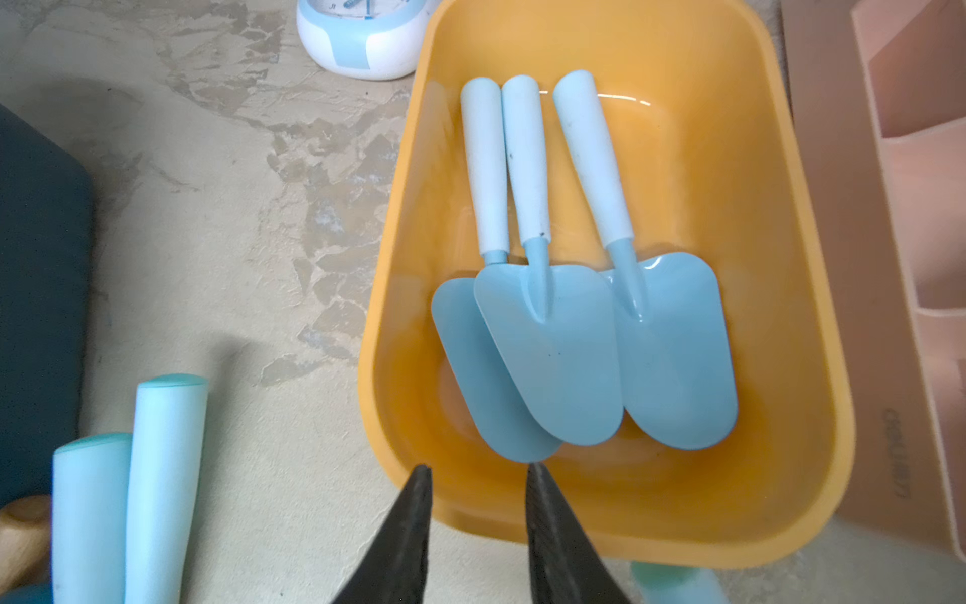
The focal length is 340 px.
the on-screen vertical direction for getting the pale blue shovel near (x=669, y=313) to the yellow plastic tub near (x=729, y=506) is down
Left/right direction to push the yellow plastic tub near (x=729, y=506) to the pale blue handle near (x=575, y=93): left.
Distance to the camera of the yellow plastic tub near (x=729, y=506), compared with the pale blue handle near (x=575, y=93): closer.
Horizontally, the gripper falls on this side of the pale blue shovel near (x=669, y=313) in the photo: left
In image terms, the vertical direction the pale blue shovel near (x=669, y=313) must move to reach the pale blue handle near (x=575, y=93) is up.
